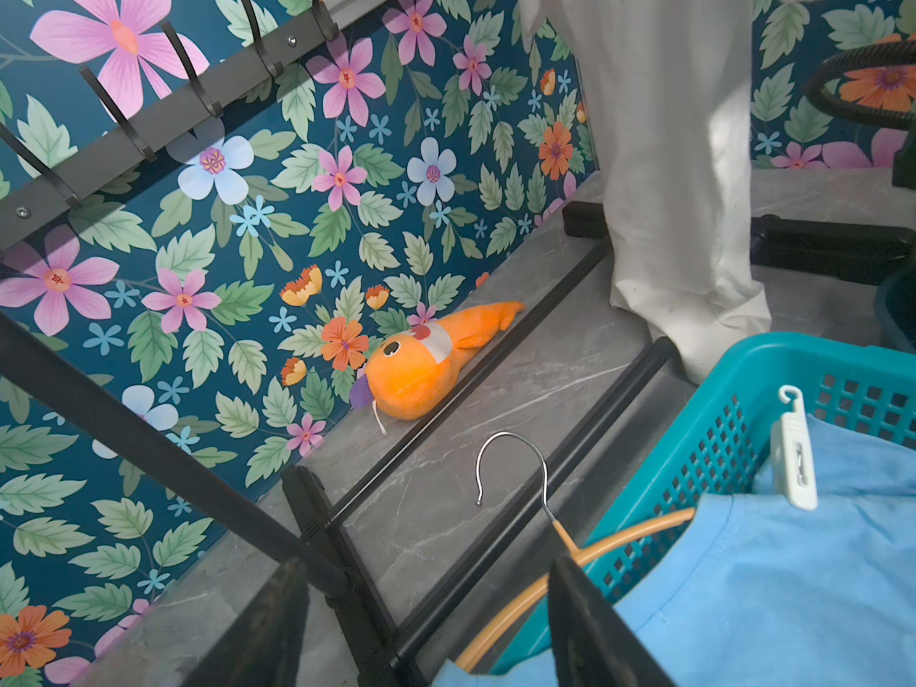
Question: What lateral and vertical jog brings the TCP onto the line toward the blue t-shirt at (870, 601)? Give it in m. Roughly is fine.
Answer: 0.22 m right and 0.11 m down

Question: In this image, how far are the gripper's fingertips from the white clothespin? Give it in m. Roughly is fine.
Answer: approx. 0.26 m

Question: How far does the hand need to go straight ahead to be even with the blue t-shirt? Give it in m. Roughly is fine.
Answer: approx. 0.07 m

